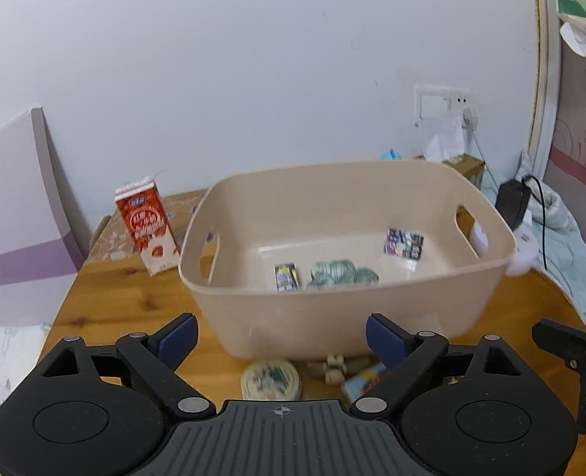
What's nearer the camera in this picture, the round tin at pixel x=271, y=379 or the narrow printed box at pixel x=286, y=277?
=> That's the round tin.
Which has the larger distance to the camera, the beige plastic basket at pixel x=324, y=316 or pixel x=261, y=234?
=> Looks like pixel x=261, y=234.
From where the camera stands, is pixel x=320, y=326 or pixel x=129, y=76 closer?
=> Pixel x=320, y=326 is closer.
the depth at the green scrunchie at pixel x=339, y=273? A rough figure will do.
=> Maybe 0.34 meters.
